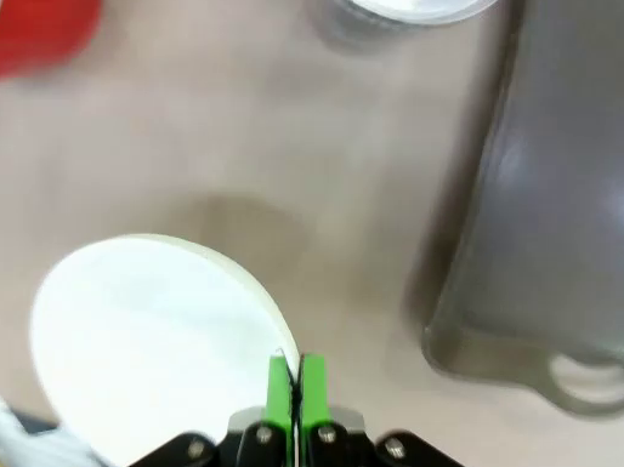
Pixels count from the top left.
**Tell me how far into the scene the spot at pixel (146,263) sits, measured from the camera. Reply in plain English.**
The spot at pixel (146,263) has a depth from the camera of 14.4 centimeters.

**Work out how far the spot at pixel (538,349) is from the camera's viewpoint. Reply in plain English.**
The camera sees the spot at pixel (538,349) at a depth of 24.9 centimeters.

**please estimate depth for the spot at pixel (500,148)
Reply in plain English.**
The spot at pixel (500,148) is at a depth of 21.0 centimeters.

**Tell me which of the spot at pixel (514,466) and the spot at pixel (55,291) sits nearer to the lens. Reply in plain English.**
Out of the spot at pixel (514,466) and the spot at pixel (55,291), closest to the camera is the spot at pixel (55,291).

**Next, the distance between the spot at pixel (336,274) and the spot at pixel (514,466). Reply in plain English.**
The real-world distance between the spot at pixel (336,274) and the spot at pixel (514,466) is approximately 22.4 centimeters.

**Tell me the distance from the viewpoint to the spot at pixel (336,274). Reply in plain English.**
As far as I can tell, the spot at pixel (336,274) is 23.7 centimeters from the camera.

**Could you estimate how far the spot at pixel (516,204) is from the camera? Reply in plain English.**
The distance from the camera to the spot at pixel (516,204) is 21.9 centimeters.

